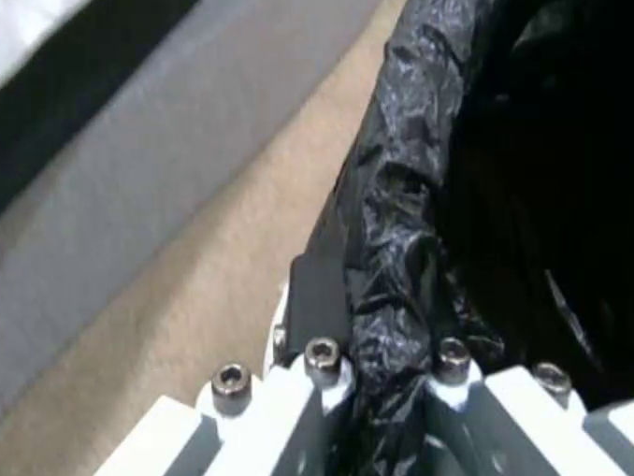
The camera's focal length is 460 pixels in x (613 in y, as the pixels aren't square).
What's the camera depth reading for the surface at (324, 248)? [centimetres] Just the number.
12.0
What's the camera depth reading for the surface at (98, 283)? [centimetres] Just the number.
52.5
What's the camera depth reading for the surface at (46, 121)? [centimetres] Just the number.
39.6
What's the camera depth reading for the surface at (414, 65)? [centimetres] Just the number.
13.0
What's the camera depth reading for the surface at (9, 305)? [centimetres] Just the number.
44.0
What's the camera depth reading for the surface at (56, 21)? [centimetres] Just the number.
34.7
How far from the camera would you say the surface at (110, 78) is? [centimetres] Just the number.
45.0
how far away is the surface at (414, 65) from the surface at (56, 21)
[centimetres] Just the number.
32.5
